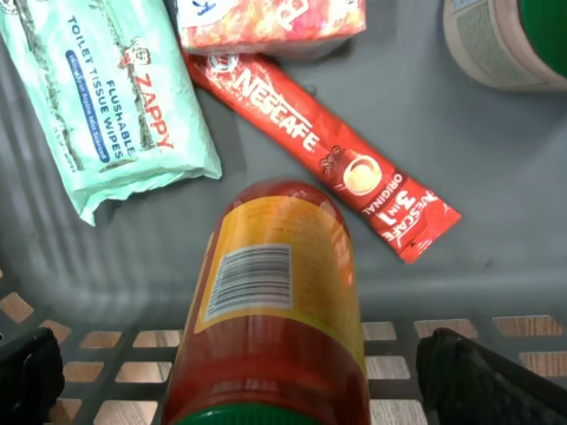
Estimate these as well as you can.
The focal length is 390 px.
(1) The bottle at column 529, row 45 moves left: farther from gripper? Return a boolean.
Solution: false
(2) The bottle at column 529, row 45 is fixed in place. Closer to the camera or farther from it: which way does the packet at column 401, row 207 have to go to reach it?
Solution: closer
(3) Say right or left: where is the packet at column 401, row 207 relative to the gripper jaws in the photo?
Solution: right
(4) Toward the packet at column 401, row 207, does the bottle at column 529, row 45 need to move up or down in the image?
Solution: down
